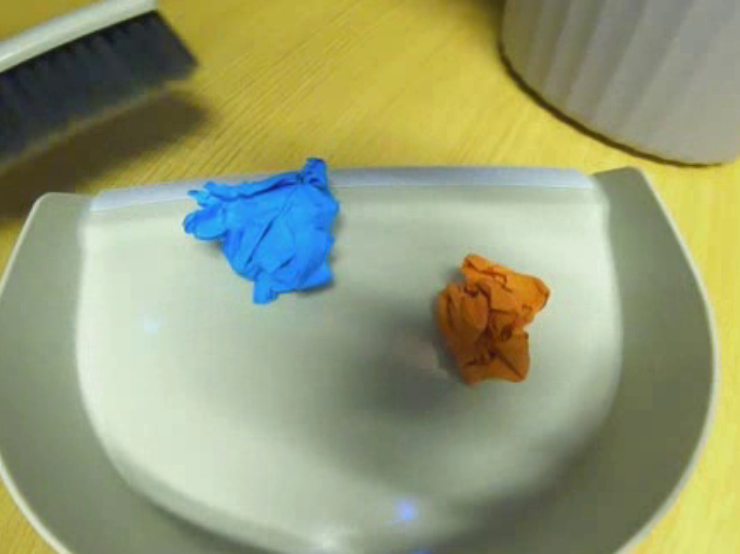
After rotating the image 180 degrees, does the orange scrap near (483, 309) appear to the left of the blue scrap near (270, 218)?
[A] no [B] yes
B
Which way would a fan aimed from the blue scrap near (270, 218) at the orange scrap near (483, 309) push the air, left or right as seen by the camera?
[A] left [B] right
B
